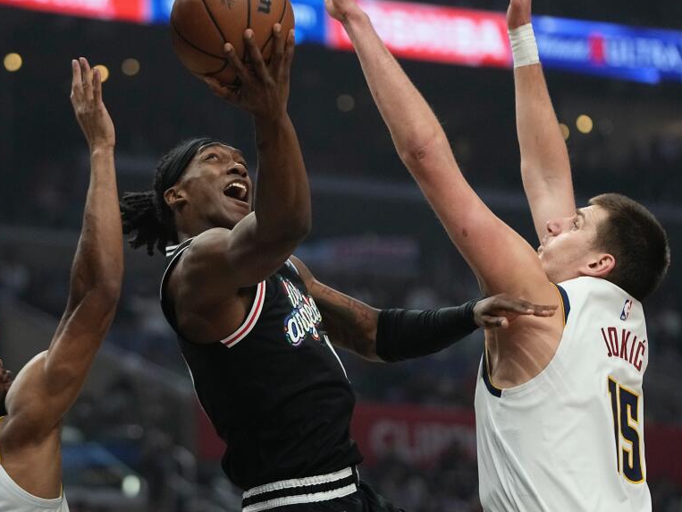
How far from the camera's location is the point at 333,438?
3.99m

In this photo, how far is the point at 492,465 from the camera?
3.89 meters

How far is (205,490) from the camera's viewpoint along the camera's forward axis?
15411mm

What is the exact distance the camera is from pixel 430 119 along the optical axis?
12.7ft

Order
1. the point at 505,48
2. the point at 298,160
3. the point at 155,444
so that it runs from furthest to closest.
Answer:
1. the point at 505,48
2. the point at 155,444
3. the point at 298,160

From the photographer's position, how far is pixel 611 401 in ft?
12.7

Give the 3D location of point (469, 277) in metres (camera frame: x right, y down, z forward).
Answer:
(2.47, 0.40, 26.34)

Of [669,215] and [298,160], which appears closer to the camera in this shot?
[298,160]

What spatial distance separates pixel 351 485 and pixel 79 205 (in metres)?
20.3

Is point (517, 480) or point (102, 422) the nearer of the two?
point (517, 480)

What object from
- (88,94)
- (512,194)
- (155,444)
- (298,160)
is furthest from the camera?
(512,194)

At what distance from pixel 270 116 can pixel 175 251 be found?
0.93 meters

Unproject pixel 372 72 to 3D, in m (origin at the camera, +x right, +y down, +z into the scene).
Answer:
(0.09, -0.53, 3.93)

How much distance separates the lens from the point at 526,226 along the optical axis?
27927 mm

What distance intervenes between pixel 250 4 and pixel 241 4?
0.03m

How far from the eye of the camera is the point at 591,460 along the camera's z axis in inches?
149

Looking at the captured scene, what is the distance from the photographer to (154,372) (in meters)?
18.8

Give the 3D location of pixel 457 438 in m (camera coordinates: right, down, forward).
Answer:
(1.55, 2.44, 18.35)

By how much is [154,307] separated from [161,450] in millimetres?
6515

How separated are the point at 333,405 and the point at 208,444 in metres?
13.7

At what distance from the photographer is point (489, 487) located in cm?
388

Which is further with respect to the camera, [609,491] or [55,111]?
[55,111]

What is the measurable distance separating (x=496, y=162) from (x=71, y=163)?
29.3 ft
